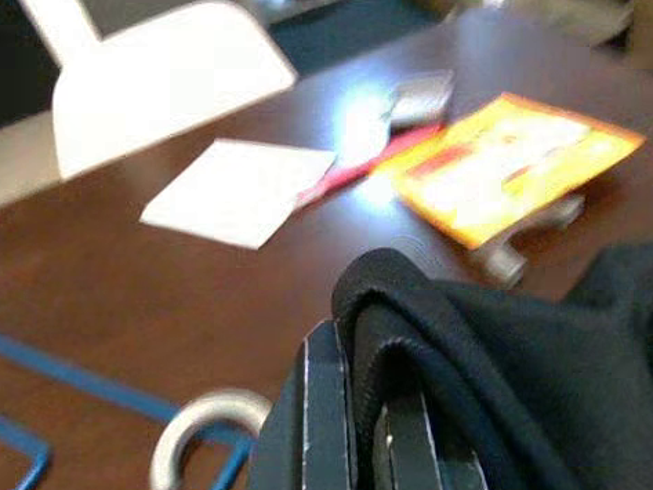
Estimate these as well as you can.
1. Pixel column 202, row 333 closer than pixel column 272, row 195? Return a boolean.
true
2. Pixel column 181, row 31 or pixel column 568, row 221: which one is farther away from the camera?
pixel column 181, row 31
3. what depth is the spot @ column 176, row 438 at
27.6cm
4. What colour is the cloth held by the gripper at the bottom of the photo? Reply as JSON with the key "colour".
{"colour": "black"}
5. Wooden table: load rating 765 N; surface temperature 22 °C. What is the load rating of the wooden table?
The load rating of the wooden table is 765 N.
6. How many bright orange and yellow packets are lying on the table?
There is one orange and yellow packet on the table.
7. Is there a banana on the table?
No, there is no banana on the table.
